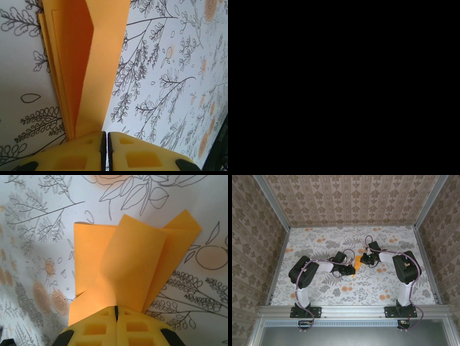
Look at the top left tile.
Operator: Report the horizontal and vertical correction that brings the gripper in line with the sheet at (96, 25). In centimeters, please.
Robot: 0.4 cm left / 5.6 cm up
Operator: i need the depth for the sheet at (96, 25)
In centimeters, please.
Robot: 6.7 cm
